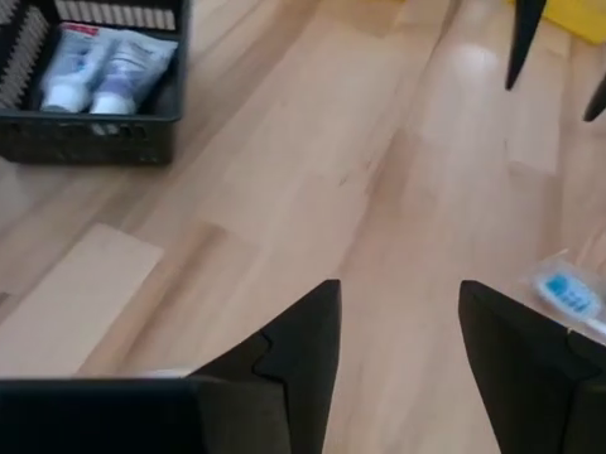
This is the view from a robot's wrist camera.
**Suppose a toy car drives from the white toothpaste tube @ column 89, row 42 straight to the photo's right side. Does it have to cross the middle of the photo?**
yes

**Hooking the white toothpaste tube and towing it leftward across the picture would take it which way, away from the centre or toward the centre?**
away from the centre

